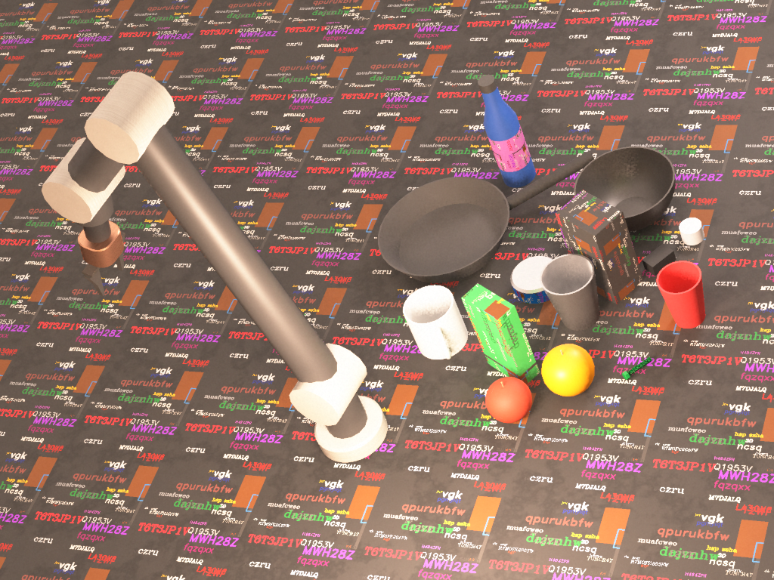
the pan near x=455, y=224 z-depth (m): 3.2
the box near x=601, y=243 z-depth (m): 2.9
the mug near x=435, y=322 z-depth (m): 2.9
the cup near x=572, y=290 z-depth (m): 3.0
the spot at pixel x=415, y=210 z-depth (m): 3.2
the spot at pixel x=549, y=387 z-depth (m): 2.8
the spot at pixel x=220, y=245 distance from viewpoint (m): 2.6
range to the spot at pixel x=583, y=358 (m): 2.8
